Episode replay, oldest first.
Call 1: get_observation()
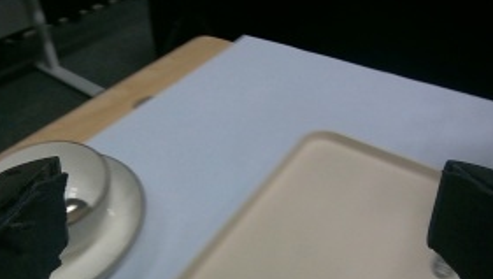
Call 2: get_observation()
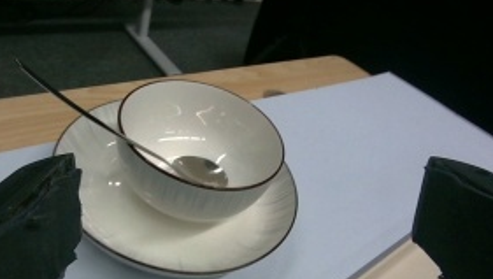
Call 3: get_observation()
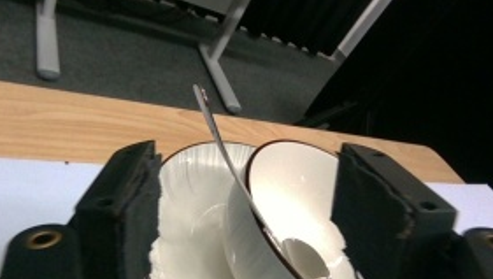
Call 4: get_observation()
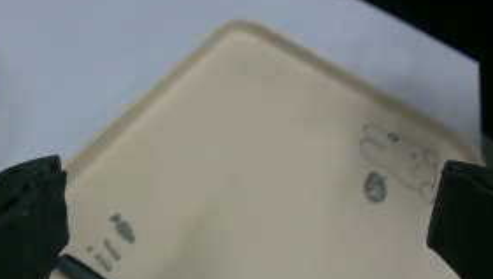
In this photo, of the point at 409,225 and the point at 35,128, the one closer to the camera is the point at 35,128.
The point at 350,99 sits 36.9 cm from the camera.
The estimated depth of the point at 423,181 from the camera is 32.6 cm.
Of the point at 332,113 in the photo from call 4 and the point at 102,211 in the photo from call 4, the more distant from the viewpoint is the point at 332,113 in the photo from call 4.
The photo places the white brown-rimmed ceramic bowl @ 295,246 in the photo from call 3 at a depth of 23.1 cm.
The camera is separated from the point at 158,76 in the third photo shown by 158.5 cm.
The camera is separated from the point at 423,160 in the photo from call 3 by 59.7 cm.
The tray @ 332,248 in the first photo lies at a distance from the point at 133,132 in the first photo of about 27.9 cm.
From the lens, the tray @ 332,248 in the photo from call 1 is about 35.4 cm away.
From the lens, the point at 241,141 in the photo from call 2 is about 29.4 cm away.
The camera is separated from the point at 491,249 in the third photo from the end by 7.6 cm.
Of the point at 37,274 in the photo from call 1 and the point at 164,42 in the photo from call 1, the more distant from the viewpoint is the point at 164,42 in the photo from call 1.
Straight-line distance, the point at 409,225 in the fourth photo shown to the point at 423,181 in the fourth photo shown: 5.5 cm.
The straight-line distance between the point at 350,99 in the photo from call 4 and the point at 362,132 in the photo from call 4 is 4.2 cm.
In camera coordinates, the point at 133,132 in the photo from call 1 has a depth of 48.1 cm.
